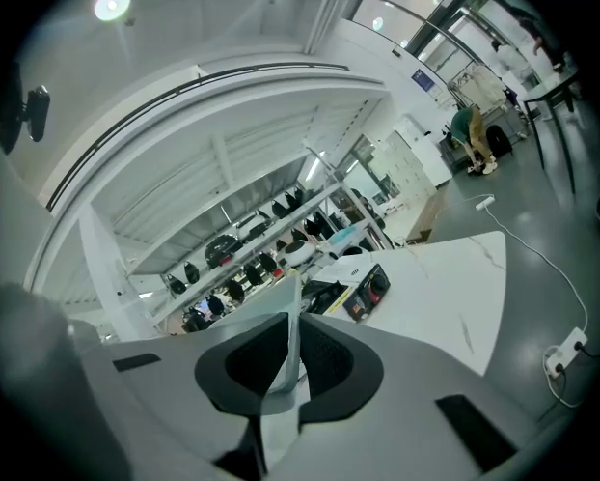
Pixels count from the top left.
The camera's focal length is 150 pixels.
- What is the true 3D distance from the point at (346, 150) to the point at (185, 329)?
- About 5.6 metres
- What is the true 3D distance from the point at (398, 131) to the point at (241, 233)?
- About 4.0 metres
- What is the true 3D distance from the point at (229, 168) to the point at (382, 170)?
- About 3.8 metres
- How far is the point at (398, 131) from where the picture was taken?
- About 2.6 metres
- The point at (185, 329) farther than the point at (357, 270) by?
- About 0.7 metres
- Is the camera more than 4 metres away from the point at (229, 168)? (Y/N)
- N
